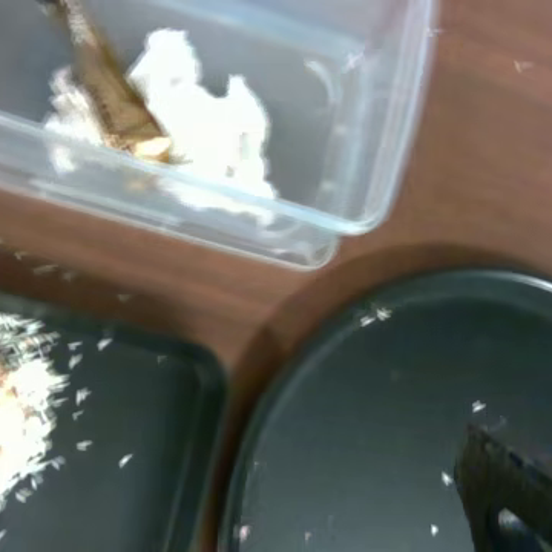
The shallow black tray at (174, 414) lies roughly 23.1 centimeters from the fingertips.
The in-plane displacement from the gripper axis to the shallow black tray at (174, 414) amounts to 2.8 centimeters to the left and 14.7 centimeters down.
